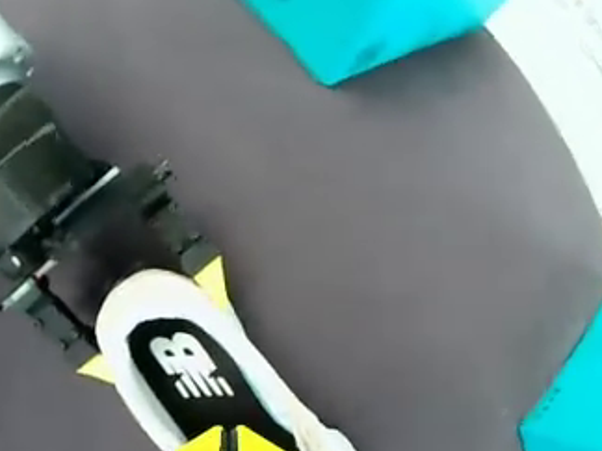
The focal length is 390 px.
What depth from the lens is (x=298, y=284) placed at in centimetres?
31.0

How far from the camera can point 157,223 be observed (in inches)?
8.31

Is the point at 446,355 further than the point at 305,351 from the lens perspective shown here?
Yes

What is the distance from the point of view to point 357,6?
26.4cm

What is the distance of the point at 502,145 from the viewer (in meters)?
0.42

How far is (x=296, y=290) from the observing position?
309mm

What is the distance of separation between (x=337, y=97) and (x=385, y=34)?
81 millimetres

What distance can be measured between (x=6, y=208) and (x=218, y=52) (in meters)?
0.28

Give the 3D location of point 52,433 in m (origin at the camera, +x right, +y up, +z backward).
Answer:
(-0.187, -0.157, -0.224)

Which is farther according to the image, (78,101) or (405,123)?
(405,123)

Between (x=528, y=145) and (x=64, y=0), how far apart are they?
1.865ft

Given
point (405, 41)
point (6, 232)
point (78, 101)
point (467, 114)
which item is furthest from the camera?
point (467, 114)

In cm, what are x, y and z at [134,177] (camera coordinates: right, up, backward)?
(-8.7, 2.8, -19.4)

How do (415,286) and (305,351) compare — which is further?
(415,286)

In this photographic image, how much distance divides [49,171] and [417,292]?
0.30 meters

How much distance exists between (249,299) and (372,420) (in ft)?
0.49

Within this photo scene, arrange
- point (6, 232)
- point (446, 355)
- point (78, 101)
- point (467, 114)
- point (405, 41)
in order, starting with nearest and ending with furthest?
point (6, 232) < point (78, 101) < point (446, 355) < point (405, 41) < point (467, 114)

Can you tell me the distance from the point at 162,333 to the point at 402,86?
1.112 ft

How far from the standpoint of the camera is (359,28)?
0.28 meters

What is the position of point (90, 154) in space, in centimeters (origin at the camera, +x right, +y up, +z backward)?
(-17.0, 6.4, -28.7)

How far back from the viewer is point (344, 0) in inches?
10.64

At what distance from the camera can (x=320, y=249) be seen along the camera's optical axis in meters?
0.32

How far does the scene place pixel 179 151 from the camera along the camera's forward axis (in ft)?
1.01
